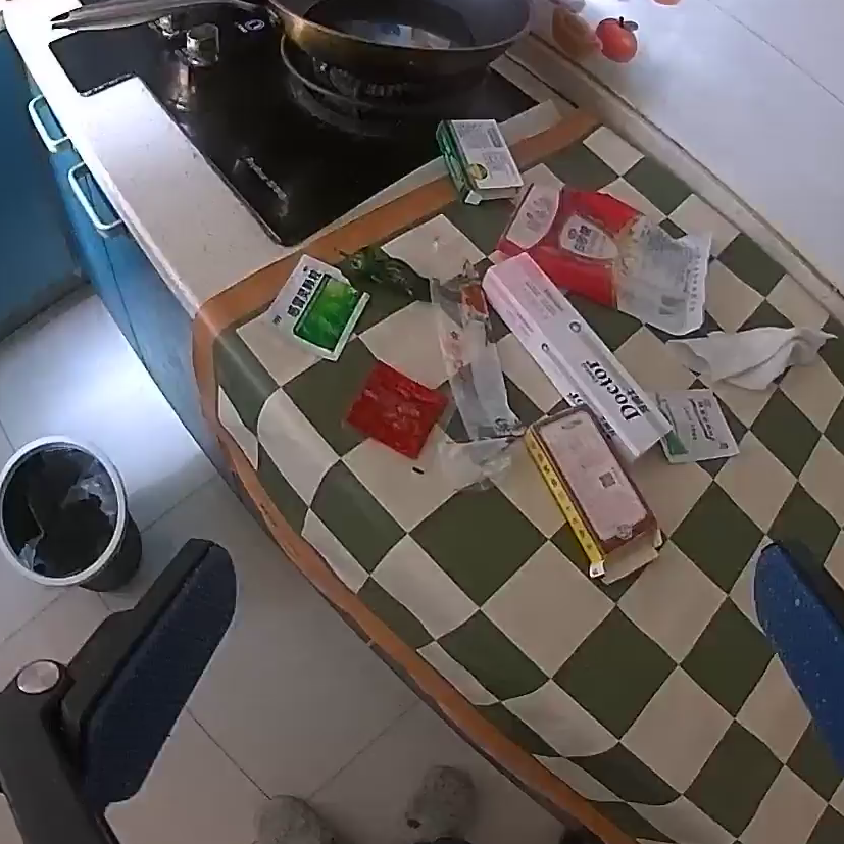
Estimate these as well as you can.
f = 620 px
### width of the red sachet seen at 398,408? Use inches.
About 2.6 inches.

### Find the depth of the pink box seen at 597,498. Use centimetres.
Approximately 48.0 centimetres.

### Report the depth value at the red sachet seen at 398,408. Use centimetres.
Approximately 48.8 centimetres.

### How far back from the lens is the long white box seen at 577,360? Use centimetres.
Maybe 52.6 centimetres.

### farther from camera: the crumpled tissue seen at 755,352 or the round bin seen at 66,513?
The round bin is deeper.

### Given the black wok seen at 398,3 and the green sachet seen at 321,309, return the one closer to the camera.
the green sachet

